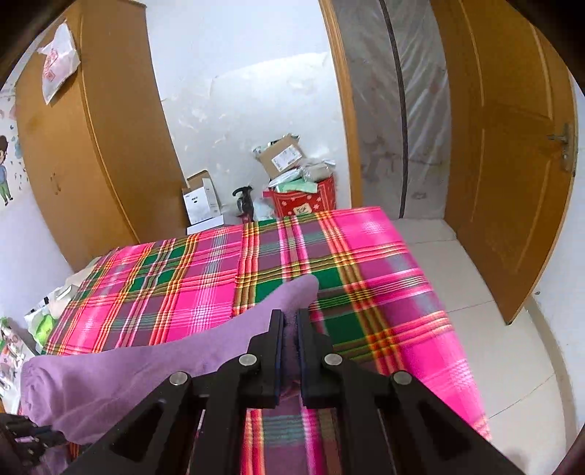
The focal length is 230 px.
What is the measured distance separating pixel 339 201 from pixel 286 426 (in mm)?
1224

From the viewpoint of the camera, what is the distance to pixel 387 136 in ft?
4.018

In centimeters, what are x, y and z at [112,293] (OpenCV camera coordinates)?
(-36.1, 7.7, 34.5)

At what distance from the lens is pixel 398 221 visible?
1.617m

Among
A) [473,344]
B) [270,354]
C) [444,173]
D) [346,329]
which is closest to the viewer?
[270,354]

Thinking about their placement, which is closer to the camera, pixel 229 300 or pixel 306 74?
pixel 229 300

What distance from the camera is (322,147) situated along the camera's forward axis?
1072 millimetres

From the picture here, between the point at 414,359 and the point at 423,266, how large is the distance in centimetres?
124.2

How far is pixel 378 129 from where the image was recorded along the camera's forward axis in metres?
1.205

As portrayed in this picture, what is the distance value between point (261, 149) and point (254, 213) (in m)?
0.361

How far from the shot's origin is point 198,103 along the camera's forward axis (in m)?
0.930

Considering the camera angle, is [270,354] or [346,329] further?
[346,329]

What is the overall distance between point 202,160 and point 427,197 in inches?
63.52

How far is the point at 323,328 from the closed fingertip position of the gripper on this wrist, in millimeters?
111

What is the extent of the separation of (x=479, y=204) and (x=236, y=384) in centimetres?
153.4

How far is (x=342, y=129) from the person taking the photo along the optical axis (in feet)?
3.280

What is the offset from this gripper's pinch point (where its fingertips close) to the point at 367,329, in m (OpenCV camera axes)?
(0.079, 0.040, 0.085)

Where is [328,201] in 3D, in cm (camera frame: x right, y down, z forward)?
(17.5, -24.9, 99.6)

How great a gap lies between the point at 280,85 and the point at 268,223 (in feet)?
2.971

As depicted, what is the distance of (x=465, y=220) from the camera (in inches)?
46.56

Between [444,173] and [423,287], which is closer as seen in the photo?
[423,287]

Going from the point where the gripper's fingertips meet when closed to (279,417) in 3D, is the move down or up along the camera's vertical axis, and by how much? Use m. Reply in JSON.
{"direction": "down", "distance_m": 0.103}

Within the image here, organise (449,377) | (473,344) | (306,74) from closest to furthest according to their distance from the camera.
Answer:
(449,377)
(473,344)
(306,74)

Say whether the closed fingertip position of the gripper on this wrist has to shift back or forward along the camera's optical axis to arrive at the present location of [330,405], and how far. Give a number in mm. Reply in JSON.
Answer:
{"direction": "back", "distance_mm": 66}

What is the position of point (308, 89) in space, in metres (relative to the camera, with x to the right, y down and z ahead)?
(0.090, -0.827, 0.885)

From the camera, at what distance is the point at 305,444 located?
0.441ft

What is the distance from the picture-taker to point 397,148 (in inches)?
50.01
